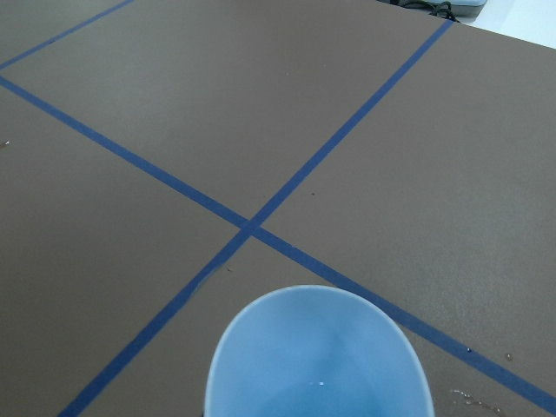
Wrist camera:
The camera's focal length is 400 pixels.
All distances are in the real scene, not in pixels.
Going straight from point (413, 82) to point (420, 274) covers 9.3 inches.
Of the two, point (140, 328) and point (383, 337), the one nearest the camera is point (383, 337).
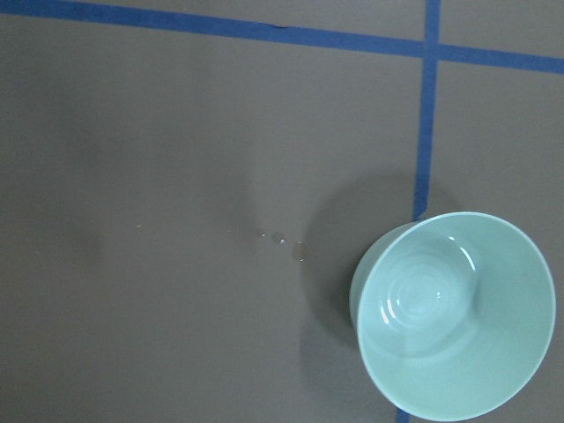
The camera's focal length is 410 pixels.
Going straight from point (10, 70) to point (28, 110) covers 0.9 inches.
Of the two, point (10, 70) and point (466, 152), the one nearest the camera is point (10, 70).
